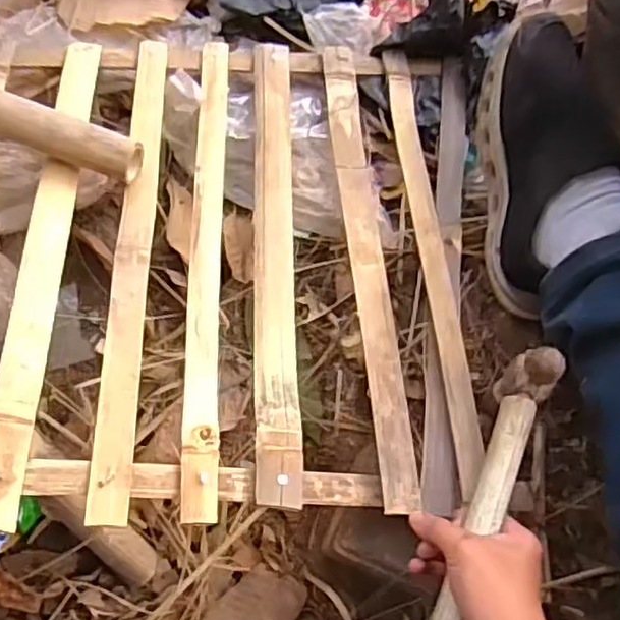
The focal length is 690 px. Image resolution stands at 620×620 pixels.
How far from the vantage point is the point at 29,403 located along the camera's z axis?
1.643ft

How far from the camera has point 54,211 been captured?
61.5 centimetres

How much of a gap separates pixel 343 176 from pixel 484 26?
258 millimetres

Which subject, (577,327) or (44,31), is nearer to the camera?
(577,327)

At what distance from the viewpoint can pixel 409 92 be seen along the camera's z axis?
784 mm

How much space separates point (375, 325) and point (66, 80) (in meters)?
0.422

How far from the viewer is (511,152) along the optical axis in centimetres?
67.4

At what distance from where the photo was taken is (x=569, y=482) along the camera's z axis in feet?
2.157

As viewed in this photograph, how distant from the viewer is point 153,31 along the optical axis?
2.687 ft

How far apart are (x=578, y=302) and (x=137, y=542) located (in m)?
0.423

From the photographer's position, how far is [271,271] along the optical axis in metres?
0.625

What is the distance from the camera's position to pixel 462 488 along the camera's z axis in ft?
1.792

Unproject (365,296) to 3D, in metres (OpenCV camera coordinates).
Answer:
(0.047, -0.009, 0.626)

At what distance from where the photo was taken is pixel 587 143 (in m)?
0.645

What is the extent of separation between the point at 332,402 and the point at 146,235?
0.758ft

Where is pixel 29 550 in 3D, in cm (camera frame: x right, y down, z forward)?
(-25.7, 22.0, 59.3)

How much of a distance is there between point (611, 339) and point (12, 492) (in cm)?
46.8

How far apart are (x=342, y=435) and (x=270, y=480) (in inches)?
5.59

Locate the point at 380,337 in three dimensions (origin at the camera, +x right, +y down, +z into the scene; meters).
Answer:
(0.058, 0.026, 0.604)

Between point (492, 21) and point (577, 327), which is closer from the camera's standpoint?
point (577, 327)

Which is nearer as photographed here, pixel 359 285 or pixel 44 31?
pixel 359 285
